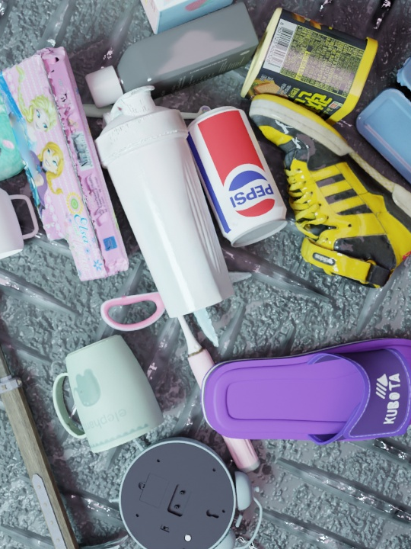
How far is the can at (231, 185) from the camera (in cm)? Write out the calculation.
Edge pixels: (210, 110), (261, 240)
Physical span parallel to the image plane ≈ 14.5 cm
Span in pixels = √((261 − 210)² + (240 − 110)²) = 140 px
Focal length ≈ 700 px
Distance from the camera = focal length × physical span ÷ span in pixels = 700 × 14.5 ÷ 140 = 72.5 cm
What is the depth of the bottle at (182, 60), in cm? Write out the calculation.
Edge pixels: (90, 93), (254, 27)
Physical span parallel to the image plane ≈ 18.2 cm
Span in pixels = √((254 − 90)² + (93 − 27)²) = 177 px
Distance from the camera = focal length × physical span ÷ span in pixels = 700 × 18.2 ÷ 177 = 72.0 cm
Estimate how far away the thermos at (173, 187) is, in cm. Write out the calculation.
Edge pixels: (127, 92), (198, 309)
Physical span parallel to the image plane ≈ 23.1 cm
Span in pixels = √((198 − 127)² + (309 − 92)²) = 228 px
Distance from the camera = focal length × physical span ÷ span in pixels = 700 × 23.1 ÷ 228 = 70.9 cm
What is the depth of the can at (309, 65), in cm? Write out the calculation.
Edge pixels: (256, 50), (364, 86)
Physical span parallel to the image plane ≈ 11.6 cm
Span in pixels = √((364 − 256)² + (86 − 50)²) = 114 px
Distance from the camera = focal length × physical span ÷ span in pixels = 700 × 11.6 ÷ 114 = 71.2 cm
